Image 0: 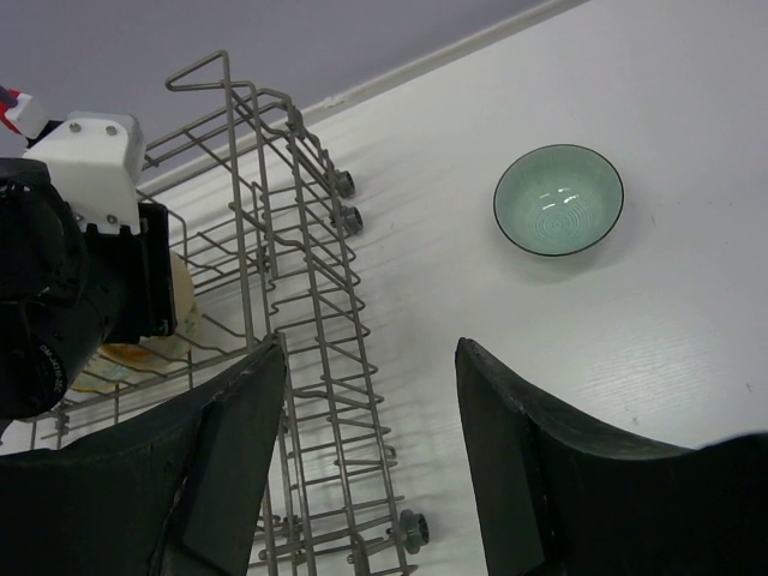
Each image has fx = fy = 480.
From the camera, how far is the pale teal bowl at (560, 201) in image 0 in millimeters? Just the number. 470
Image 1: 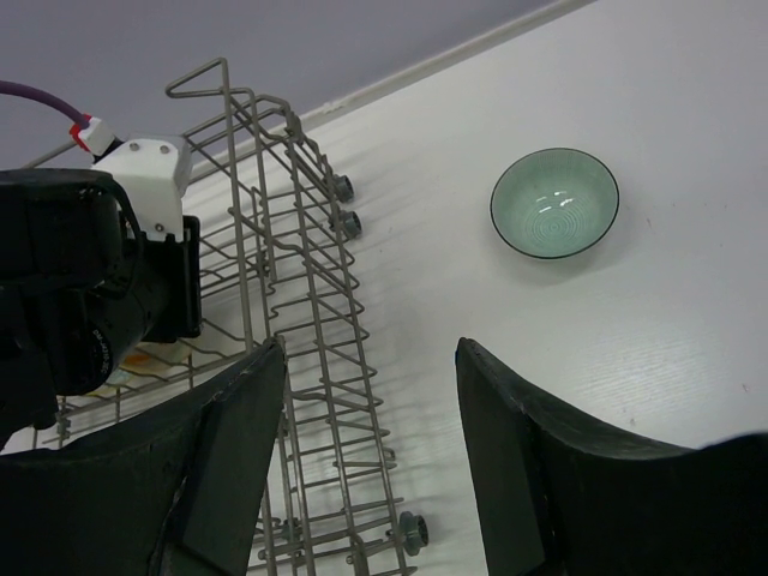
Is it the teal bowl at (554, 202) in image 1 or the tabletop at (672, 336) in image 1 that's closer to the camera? tabletop
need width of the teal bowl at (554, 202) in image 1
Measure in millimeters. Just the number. 113
